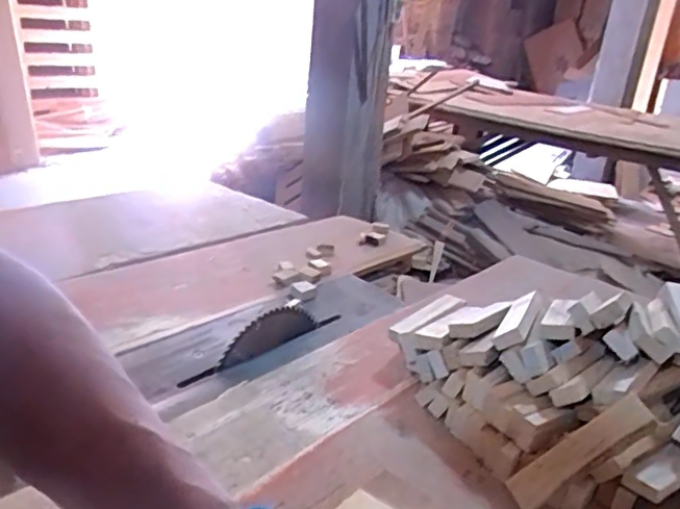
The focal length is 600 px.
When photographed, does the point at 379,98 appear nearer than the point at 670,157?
No

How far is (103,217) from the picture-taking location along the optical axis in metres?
1.271

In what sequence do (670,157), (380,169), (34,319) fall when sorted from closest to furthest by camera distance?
(34,319) → (670,157) → (380,169)

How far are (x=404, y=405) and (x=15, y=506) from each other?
432mm

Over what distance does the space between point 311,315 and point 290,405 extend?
0.225 meters

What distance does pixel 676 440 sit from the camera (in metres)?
0.624

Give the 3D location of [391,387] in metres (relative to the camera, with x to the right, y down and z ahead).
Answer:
(0.068, 0.178, 0.799)

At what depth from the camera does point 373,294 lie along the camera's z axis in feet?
3.532

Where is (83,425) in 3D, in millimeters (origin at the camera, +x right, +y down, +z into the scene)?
(-125, 83, 291)

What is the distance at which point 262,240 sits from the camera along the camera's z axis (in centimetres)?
126.9

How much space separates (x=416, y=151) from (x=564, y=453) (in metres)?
2.236

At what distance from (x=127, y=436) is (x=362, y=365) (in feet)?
1.923

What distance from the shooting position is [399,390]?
0.786m

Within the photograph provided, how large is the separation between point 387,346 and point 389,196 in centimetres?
201.2

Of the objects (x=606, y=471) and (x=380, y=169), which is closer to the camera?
(x=606, y=471)

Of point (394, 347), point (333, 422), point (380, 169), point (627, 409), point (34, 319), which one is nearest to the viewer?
point (34, 319)

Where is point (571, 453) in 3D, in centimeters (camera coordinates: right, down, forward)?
(22.8, 19.7, 59.5)

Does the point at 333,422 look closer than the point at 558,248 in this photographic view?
Yes

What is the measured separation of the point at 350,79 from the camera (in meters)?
2.759

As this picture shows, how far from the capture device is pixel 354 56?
9.024 ft

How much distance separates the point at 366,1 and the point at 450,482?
2.462m

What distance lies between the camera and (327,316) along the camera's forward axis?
0.966 m

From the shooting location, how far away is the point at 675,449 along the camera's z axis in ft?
2.073
